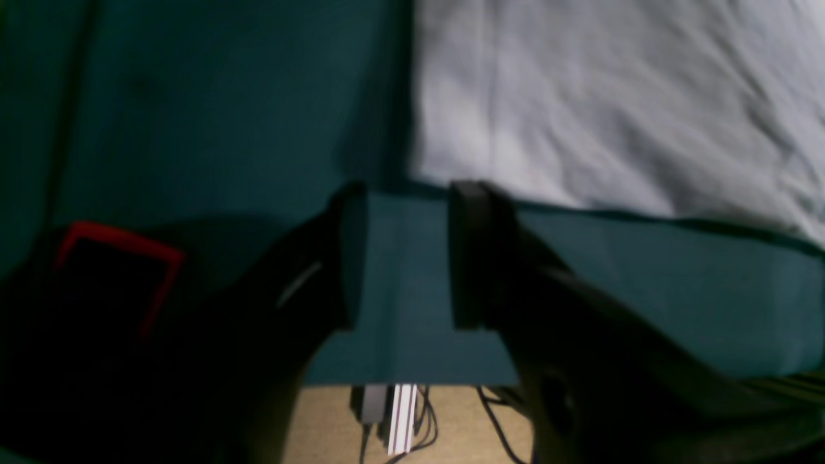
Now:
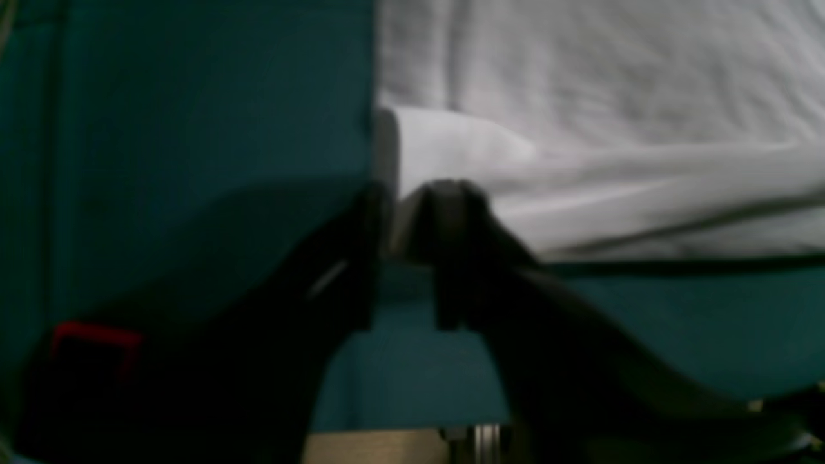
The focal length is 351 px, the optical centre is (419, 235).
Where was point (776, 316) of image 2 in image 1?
[723, 307]
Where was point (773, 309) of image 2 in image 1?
[722, 301]
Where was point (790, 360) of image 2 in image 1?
[726, 343]
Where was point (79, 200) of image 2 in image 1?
[115, 81]
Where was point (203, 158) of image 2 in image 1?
[278, 68]
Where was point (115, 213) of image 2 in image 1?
[162, 108]
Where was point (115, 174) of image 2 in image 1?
[168, 61]
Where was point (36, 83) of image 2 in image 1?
out of view
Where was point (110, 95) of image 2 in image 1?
out of view
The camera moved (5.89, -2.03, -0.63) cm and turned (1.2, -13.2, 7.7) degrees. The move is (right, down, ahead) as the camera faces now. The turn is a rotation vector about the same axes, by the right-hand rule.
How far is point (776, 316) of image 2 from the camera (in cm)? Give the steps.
Match in image 1: (723, 307)
Lens distortion: small
With the camera's turn undone = (723, 307) rotated by (-1.2, 13.2, -7.7) degrees = (916, 277)
Parallax in x = 916 - 776 = 140 px
Pixels from centre = 916 - 419 = 497 px
Depth = (focal length * move right - pixels from centre * move ahead) / parallax = (351 * 5.89 - 497 * (-0.63)) / 140 = (2067.39 - (-313.11)) / 140 = 2380.5 / 140 = 17.0 cm
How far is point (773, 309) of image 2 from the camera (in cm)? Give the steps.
Match in image 1: (722, 301)
Lens distortion: small
With the camera's turn undone = (722, 301) rotated by (-1.2, 13.2, -7.7) degrees = (913, 269)
Parallax in x = 913 - 773 = 140 px
Pixels from centre = 913 - 419 = 494 px
Depth = (focal length * move right - pixels from centre * move ahead) / parallax = (351 * 5.89 - 494 * (-0.63)) / 140 = (2067.39 - (-311.22)) / 140 = 2378.61 / 140 = 17.0 cm
